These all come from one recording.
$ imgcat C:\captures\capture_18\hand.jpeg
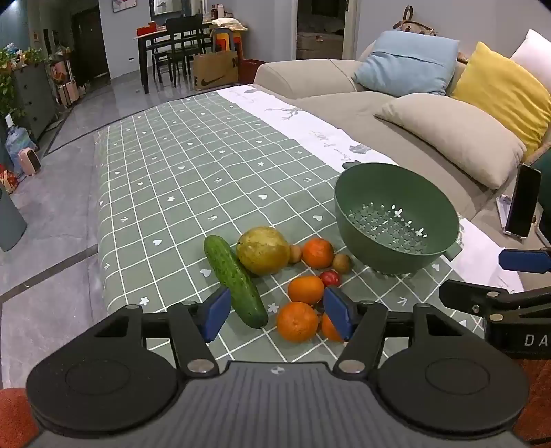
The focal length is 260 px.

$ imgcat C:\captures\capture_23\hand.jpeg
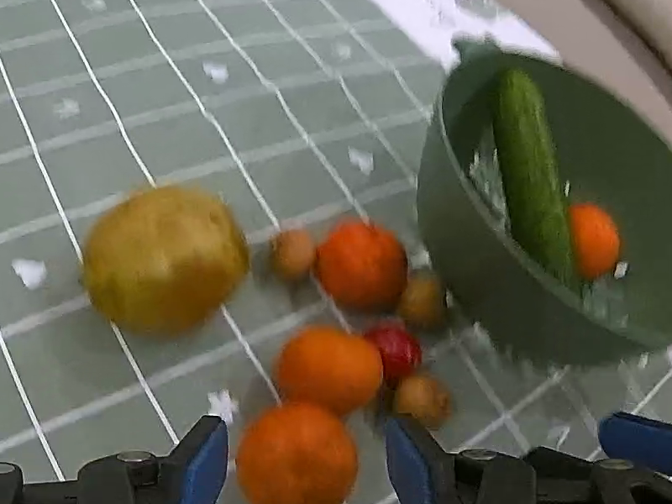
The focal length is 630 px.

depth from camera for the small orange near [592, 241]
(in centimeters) It's about 34.2 centimeters away.
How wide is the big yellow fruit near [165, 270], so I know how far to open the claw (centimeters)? Best guess: 6.6 centimeters.
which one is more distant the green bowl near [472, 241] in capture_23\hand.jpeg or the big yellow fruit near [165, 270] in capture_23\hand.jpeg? Probably the green bowl.
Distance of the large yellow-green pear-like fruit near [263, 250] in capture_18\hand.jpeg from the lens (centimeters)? Depth: 30.3 centimeters.
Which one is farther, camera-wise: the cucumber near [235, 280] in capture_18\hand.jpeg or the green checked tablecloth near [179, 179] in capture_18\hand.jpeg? The green checked tablecloth.
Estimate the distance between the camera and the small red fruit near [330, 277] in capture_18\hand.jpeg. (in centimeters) Looks like 31.3 centimeters.
